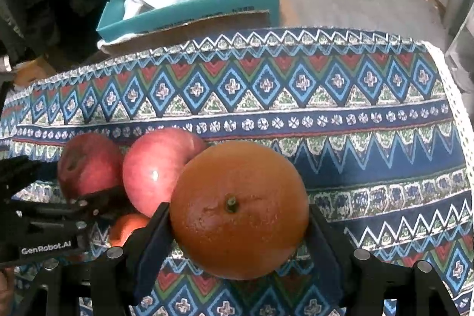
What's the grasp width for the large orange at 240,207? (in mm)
62mm
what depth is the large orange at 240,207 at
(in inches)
3.4in
